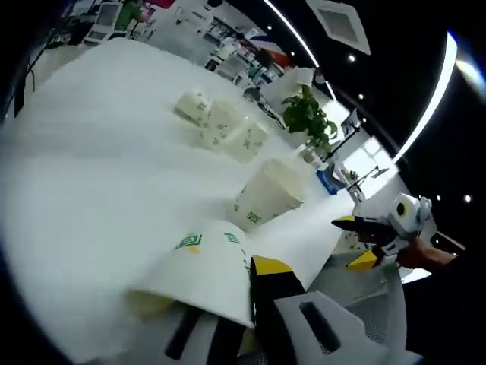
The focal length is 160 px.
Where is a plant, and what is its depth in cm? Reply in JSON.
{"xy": [304, 115], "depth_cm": 75.4}
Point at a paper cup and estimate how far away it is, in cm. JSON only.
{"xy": [274, 192], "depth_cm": 17.7}
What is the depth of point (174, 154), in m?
0.23
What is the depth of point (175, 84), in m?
0.40
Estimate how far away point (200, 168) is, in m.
0.26
